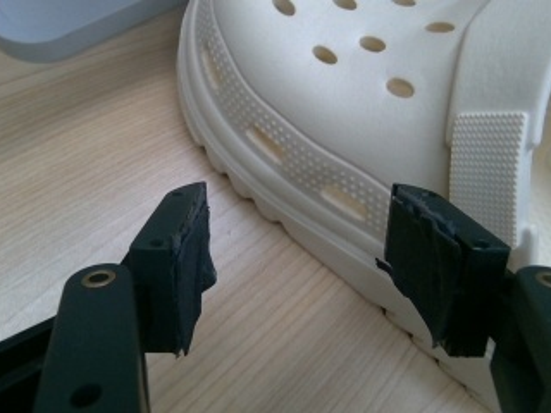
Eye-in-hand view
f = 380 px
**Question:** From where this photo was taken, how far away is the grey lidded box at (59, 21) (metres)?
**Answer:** 0.165 m

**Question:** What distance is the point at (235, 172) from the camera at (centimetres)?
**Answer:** 15.4 cm

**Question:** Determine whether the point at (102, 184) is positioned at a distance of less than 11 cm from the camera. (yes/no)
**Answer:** No

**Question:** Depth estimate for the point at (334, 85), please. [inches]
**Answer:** 4.9 in

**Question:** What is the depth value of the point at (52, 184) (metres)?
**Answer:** 0.149 m

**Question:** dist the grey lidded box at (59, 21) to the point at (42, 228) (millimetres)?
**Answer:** 95 mm

